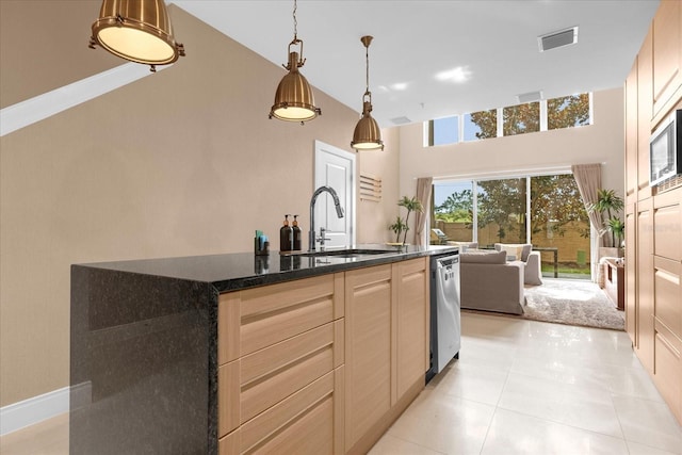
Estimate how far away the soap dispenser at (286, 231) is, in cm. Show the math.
Endpoints: (286, 214), (286, 252)
True size ≈ 23.1 cm
Size in pixels = 252 − 214 = 38 px
Focal length ≈ 350 px
Depth = focal length × true size ÷ size in pixels = 350 × 23.1 ÷ 38 = 212.8 cm
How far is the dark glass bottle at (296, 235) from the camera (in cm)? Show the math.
Endpoints: (295, 215), (297, 250)
True size ≈ 22.0 cm
Size in pixels = √((297 − 295)² + (250 − 215)²) = 35 px
Depth = focal length × true size ÷ size in pixels = 350 × 22.0 ÷ 35 = 220.0 cm
